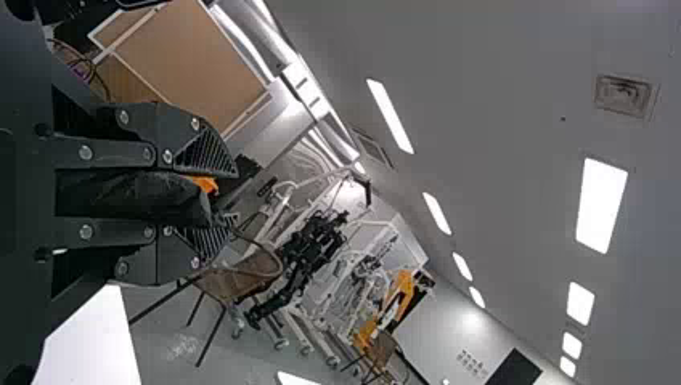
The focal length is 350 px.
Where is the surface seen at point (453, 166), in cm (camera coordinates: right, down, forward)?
(127.7, -29.5, 413.5)

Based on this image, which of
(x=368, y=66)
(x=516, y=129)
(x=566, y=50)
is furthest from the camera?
(x=368, y=66)

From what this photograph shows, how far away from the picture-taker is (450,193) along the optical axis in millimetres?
4808

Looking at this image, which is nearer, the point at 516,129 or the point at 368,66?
the point at 516,129

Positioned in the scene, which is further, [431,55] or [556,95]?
[431,55]

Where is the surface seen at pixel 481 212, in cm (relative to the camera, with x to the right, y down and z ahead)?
(175.8, 28.3, 453.3)

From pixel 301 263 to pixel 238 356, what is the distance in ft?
3.22

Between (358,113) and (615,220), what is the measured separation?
134.96 inches

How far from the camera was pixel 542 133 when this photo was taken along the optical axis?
8.516ft

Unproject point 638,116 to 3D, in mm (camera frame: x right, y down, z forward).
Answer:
(1610, -412, 1904)

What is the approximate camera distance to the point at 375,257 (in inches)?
174.98

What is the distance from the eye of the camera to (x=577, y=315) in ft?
15.38

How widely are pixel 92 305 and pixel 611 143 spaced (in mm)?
2703

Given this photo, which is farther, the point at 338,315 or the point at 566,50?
the point at 338,315

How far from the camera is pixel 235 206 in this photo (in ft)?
17.08

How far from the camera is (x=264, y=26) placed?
5.00 m

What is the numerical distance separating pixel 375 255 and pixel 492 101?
2.48 metres

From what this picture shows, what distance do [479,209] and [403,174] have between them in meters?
1.51

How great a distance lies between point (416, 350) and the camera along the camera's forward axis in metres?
7.43

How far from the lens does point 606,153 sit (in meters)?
2.29

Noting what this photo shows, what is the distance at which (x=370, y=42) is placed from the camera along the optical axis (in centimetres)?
344.7

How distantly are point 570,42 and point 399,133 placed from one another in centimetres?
275.7

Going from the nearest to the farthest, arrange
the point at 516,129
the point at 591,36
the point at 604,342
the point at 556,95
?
the point at 591,36, the point at 556,95, the point at 516,129, the point at 604,342
